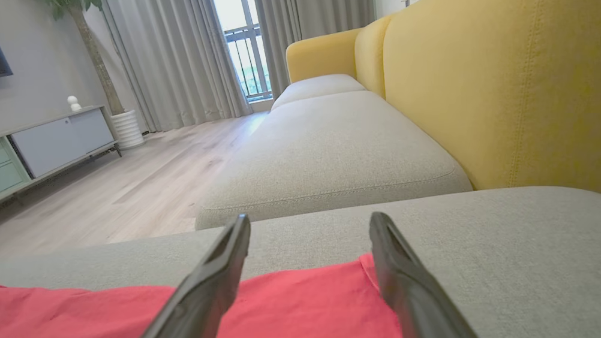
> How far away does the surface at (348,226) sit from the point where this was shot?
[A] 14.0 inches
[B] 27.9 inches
A
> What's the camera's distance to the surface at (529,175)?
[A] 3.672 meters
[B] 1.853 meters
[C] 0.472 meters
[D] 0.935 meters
C
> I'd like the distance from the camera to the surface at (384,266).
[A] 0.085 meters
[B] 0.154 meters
A
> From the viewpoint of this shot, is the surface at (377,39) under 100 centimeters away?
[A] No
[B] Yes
A
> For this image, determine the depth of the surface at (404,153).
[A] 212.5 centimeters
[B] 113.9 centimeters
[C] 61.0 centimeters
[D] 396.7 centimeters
C
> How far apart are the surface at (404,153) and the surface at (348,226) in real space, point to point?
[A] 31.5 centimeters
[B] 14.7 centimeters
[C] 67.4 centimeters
A
